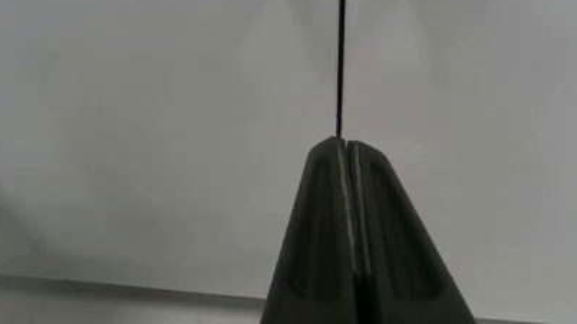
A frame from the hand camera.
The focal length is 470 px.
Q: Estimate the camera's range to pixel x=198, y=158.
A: 0.457 meters
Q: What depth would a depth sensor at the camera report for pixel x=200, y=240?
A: 0.583 meters
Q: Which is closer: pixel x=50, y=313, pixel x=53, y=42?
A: pixel x=53, y=42
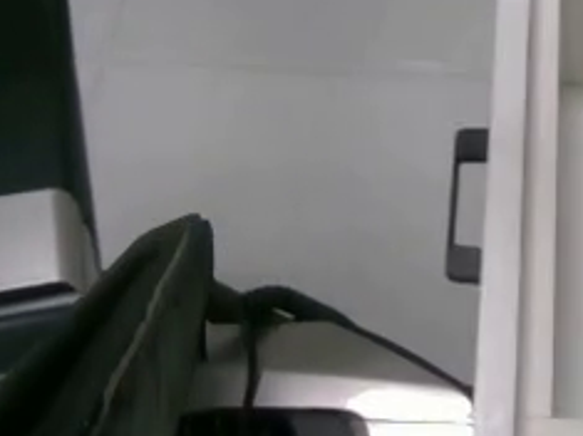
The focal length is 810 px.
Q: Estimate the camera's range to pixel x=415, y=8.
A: 1.094 meters
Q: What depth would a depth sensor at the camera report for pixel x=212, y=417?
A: 0.690 meters
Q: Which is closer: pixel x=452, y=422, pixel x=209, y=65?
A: pixel x=452, y=422
